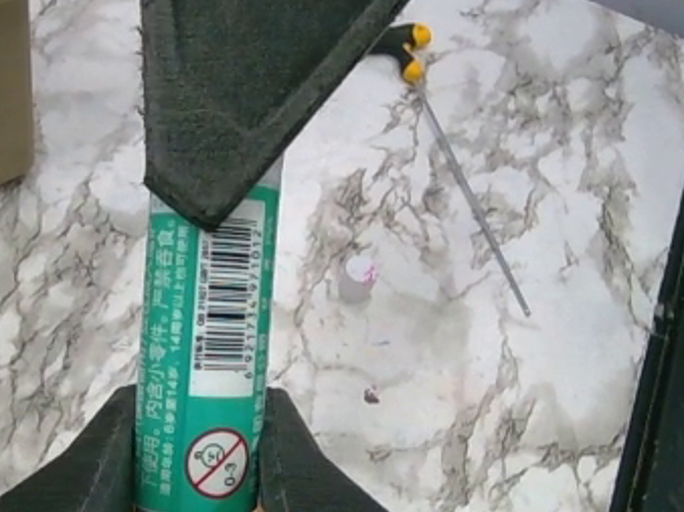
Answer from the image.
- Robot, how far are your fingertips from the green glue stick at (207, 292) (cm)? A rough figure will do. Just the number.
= 4
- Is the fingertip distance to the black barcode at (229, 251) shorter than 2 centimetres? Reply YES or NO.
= NO.
